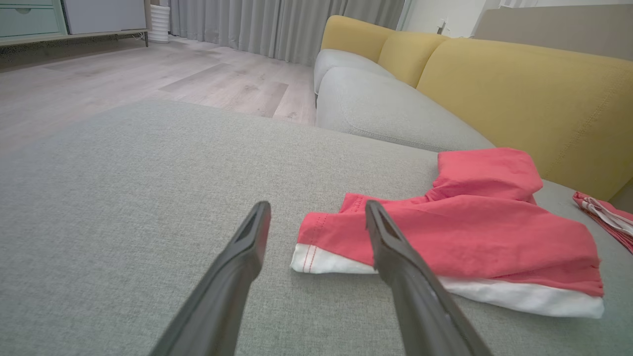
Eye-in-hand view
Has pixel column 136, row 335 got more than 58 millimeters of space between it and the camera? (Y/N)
Y
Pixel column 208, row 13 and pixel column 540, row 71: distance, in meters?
Somewhere around 3.801 meters.
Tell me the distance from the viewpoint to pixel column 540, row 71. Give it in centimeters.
72.8 centimeters.
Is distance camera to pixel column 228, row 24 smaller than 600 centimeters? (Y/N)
Y
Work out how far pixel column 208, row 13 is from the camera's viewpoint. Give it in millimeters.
Roughly 3149 millimeters from the viewpoint.
